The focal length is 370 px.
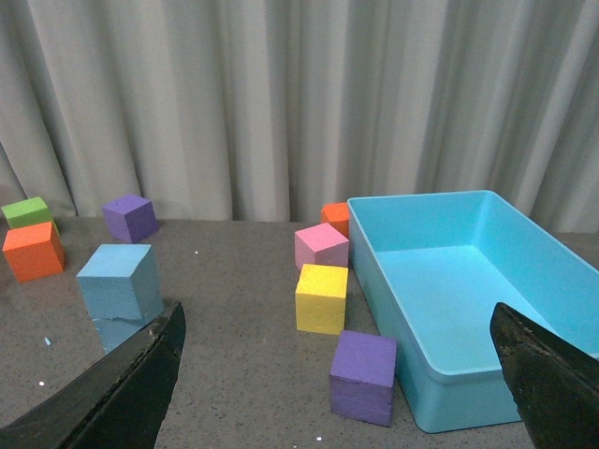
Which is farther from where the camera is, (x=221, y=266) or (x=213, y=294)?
(x=221, y=266)

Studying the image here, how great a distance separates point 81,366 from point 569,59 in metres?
0.798

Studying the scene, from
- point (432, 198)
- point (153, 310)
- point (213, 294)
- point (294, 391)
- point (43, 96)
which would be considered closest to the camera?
point (294, 391)

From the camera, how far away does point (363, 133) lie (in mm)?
685

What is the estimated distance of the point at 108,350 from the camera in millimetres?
434

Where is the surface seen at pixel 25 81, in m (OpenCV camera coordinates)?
(-0.456, -0.245, 0.614)

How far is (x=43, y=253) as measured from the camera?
1.831 feet

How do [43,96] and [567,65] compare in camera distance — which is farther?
[43,96]

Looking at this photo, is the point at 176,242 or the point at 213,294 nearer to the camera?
the point at 213,294

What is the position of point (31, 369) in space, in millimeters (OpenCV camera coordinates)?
(-309, 161, 425)

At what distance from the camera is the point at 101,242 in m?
0.661

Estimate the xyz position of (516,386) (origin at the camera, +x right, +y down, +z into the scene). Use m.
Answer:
(0.052, 0.038, 0.089)

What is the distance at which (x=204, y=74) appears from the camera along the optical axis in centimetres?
59.6

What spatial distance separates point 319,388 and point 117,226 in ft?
1.505

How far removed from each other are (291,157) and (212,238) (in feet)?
0.678

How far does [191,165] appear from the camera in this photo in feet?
2.190

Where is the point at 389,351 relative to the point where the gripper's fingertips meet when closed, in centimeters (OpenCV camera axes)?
(7.9, 9.6, 26.1)

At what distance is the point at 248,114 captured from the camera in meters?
0.633

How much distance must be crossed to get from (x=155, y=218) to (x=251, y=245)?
0.232 m

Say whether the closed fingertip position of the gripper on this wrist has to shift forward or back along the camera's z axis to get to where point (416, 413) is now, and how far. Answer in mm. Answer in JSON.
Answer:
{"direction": "forward", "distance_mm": 254}

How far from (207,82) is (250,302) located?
0.360 m

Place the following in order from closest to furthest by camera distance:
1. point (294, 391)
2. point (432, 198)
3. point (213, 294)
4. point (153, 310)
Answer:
point (294, 391), point (153, 310), point (213, 294), point (432, 198)

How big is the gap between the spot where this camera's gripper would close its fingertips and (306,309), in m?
0.356

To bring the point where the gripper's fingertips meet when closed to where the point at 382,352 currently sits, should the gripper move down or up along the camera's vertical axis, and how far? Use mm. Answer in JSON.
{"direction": "down", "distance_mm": 97}

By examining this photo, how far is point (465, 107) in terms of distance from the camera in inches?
25.77

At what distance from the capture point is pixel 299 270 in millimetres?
585

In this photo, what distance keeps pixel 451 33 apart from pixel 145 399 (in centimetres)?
65.8
